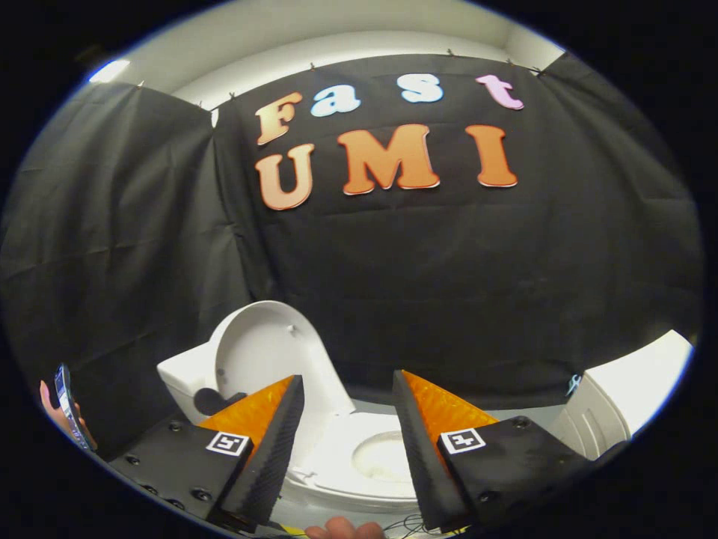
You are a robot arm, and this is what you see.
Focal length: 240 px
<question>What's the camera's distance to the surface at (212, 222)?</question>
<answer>Somewhere near 115.2 cm.</answer>
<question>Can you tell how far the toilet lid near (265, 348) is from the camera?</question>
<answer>The camera is 50.3 cm from the toilet lid near (265, 348).</answer>
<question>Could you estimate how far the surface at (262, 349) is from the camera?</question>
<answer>Its depth is about 48.7 cm.</answer>
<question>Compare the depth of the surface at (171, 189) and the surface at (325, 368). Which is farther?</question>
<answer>The surface at (171, 189) is further.</answer>
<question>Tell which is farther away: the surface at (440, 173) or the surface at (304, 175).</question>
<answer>The surface at (304, 175) is more distant.</answer>
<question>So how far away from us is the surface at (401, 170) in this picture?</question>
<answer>That's 95.8 cm.</answer>
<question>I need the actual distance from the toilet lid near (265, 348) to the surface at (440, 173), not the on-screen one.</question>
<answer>Roughly 98.9 cm.</answer>
